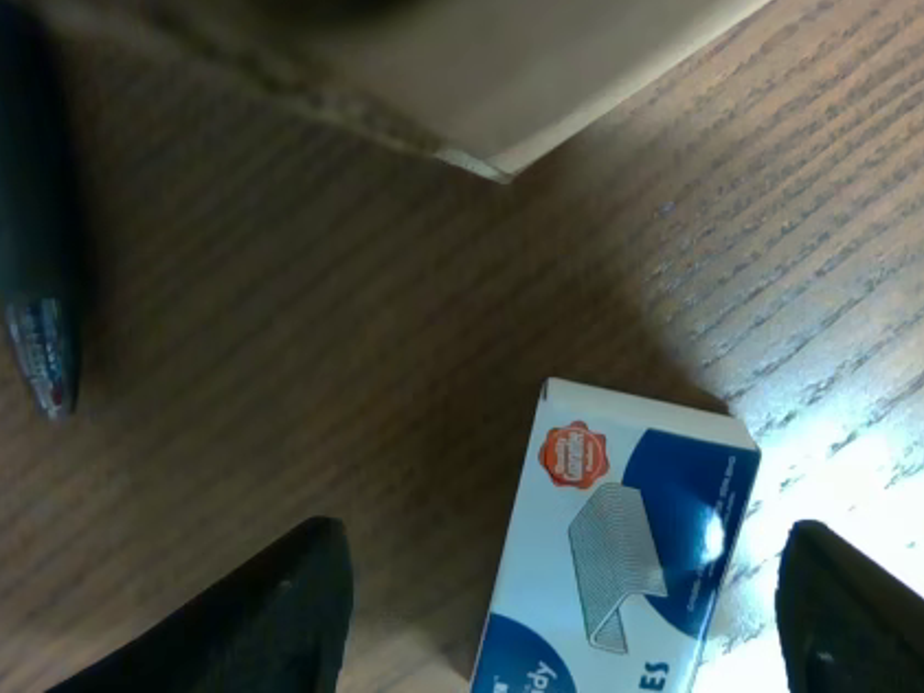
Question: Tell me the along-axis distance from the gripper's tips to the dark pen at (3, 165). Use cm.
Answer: 2.1 cm

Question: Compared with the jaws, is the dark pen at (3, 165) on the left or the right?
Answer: left

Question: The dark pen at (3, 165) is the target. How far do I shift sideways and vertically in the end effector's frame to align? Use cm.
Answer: left 7.3 cm, up 4.7 cm

